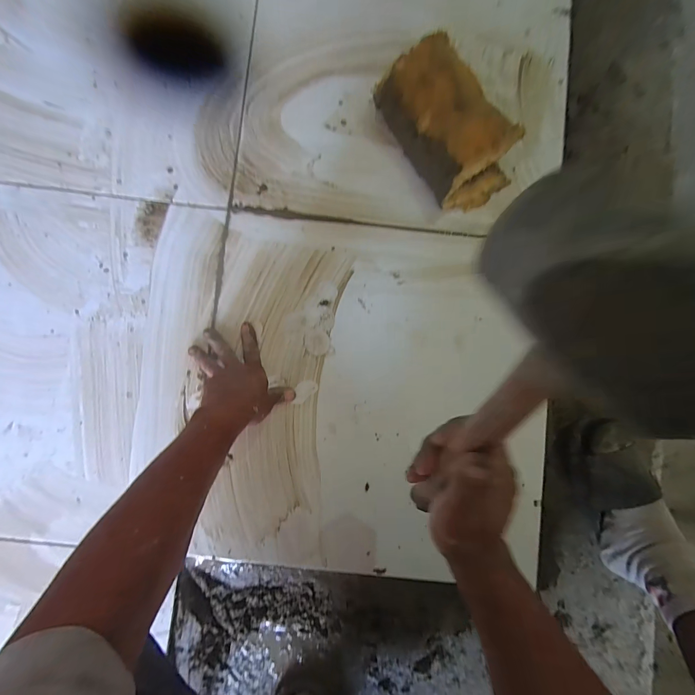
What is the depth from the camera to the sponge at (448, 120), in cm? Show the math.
Opposite edges: (395, 60), (499, 190)
True size across the line of sight: about 23.8 cm
Apparent size = sqrt((499 - 395)^2 + (190 - 60)^2) = 166 px
Focal length: about 330 px
Distance from the camera = focal length * true size / apparent size = 330 * 23.8 / 166 = 47.3 cm
